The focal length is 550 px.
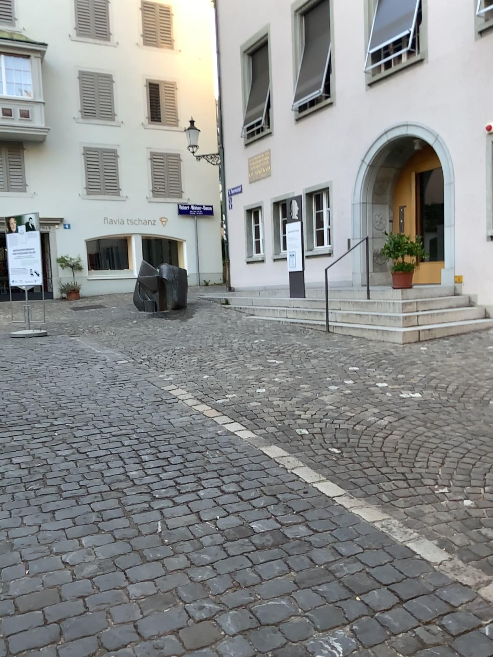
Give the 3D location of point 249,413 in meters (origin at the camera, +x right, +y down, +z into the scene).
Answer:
(0.03, 0.78, 4.64)

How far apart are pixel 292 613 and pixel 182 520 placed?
898mm

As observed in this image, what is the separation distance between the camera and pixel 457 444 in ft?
12.7

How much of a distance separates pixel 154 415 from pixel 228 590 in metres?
2.60

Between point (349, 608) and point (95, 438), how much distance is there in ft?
8.26

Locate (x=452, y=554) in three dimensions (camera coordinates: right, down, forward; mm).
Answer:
(965, 1090, 2549)

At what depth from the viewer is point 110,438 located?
411 cm

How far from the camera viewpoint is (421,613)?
6.86 ft

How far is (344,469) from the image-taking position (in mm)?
3518

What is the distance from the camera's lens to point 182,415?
4.70 meters

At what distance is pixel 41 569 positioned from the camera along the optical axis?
237 cm

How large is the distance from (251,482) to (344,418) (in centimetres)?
138

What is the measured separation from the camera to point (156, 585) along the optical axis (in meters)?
2.27

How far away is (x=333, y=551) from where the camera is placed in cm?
253

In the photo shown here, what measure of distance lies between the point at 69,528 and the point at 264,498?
1058mm

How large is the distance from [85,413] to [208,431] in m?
1.19

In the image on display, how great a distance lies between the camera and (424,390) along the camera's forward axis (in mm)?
4926

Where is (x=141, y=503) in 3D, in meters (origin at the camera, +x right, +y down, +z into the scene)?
(-0.57, 1.00, 3.00)
